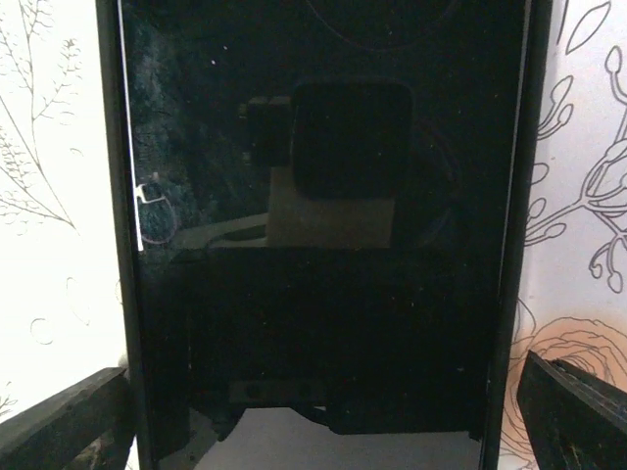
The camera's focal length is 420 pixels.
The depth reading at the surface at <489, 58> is 3.1 inches.
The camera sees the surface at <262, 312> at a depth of 3.6 inches.
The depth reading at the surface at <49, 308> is 3.7 inches.
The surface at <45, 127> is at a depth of 3.4 inches.
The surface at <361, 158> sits 3.3 inches from the camera.
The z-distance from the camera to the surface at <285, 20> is 3.1 inches.
